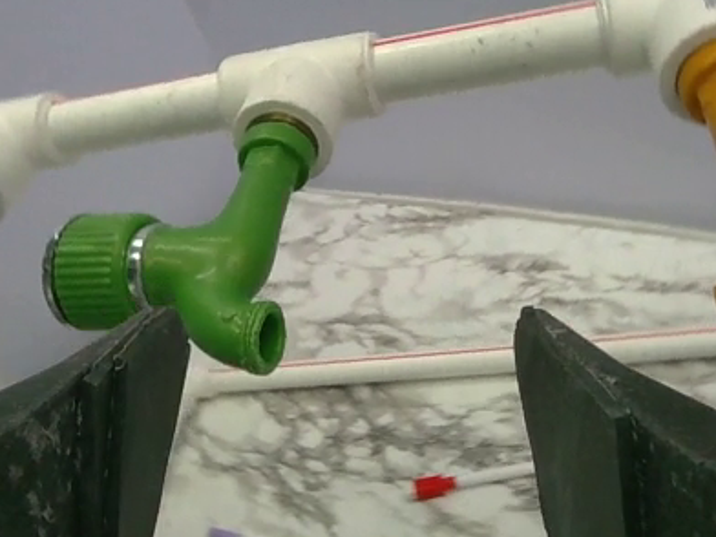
Q1. what depth is point <417, 371> at
Give it in centimetres. Don't use digits.
A1. sixty-six centimetres

Q2. Say the depth of point <499, 187>. Give it in centimetres. Don't use digits.
A2. eighty-three centimetres

Q3. Estimate the camera's range to point <269, 187>. Give it in centimetres. Don't use digits.
A3. twenty-three centimetres

Q4. quick q: point <705, 375> under 120 centimetres from the cam? True or false?
A4. true

Q5. So how far is point <705, 375> from point <263, 84>, in centimetres? Don't use digits.
A5. forty-eight centimetres

Q6. Determine whether point <35, 39> is positioned farther from the camera than point <95, 119>. True or false?
A6. true

Q7. For this image, determine the depth of point <263, 84>. Give it in centimetres. Don't use digits.
A7. twenty-six centimetres

